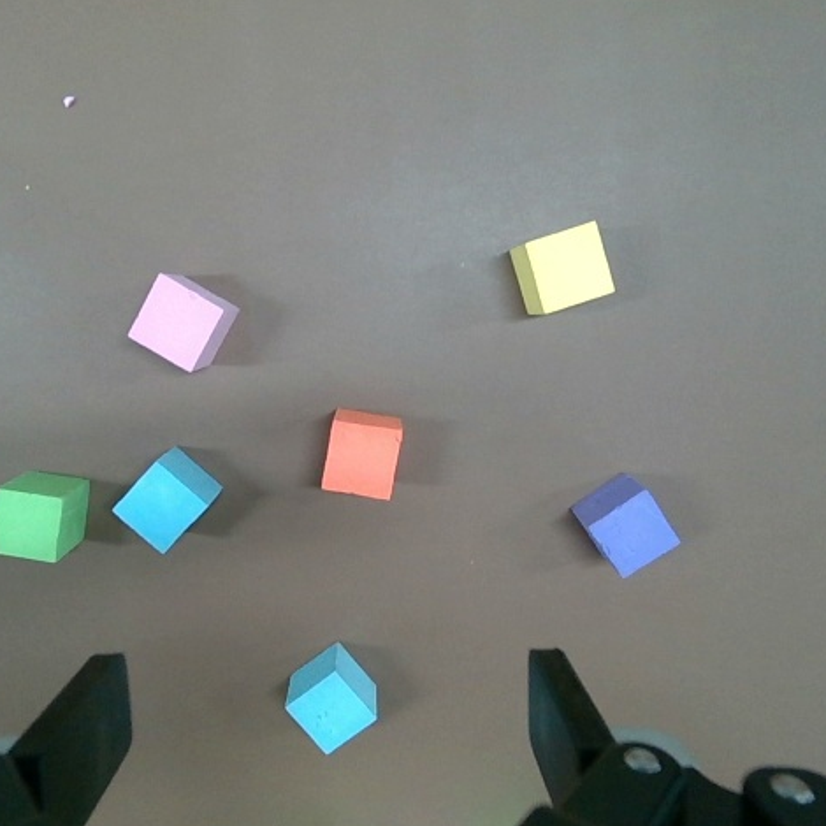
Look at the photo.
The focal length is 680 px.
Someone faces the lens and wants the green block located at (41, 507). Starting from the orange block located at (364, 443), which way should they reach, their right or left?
right
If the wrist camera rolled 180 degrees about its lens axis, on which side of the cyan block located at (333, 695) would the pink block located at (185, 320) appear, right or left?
right
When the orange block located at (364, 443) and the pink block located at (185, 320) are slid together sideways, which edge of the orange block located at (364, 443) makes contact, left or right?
left
